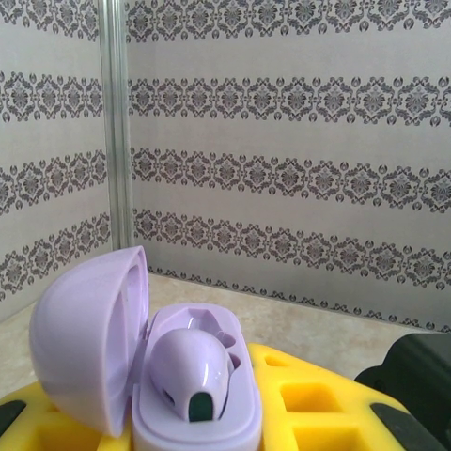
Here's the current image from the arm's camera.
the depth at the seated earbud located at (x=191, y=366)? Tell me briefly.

Around 6 cm.

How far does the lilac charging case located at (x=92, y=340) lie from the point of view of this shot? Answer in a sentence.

That's 5 cm.

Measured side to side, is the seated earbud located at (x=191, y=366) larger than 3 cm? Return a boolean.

false

